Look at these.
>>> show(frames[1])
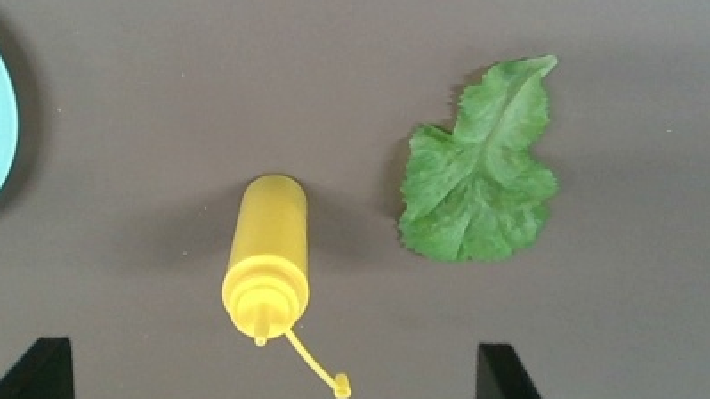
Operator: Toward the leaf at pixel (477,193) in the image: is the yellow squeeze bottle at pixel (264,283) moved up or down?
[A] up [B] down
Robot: A
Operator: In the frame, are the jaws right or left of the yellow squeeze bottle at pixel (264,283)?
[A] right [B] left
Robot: A
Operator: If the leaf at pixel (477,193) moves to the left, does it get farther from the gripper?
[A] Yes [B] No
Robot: B
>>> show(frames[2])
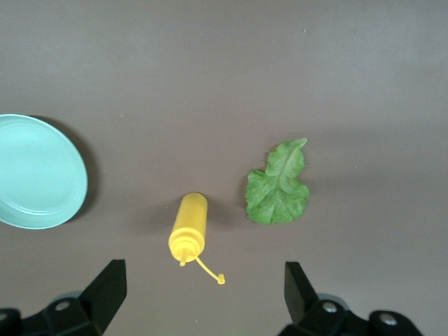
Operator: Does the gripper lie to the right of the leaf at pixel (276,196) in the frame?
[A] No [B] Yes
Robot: A
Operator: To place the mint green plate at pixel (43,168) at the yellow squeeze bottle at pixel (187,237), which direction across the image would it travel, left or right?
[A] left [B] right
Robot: B
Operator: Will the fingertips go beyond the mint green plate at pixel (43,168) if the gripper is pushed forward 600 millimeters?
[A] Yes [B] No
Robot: A
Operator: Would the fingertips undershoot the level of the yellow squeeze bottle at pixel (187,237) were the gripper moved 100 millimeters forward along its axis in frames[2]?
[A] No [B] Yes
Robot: B
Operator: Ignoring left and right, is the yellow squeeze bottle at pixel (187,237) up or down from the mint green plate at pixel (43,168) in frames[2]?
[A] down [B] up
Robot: A
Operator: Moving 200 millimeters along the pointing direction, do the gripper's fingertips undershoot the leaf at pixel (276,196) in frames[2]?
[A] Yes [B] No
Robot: A
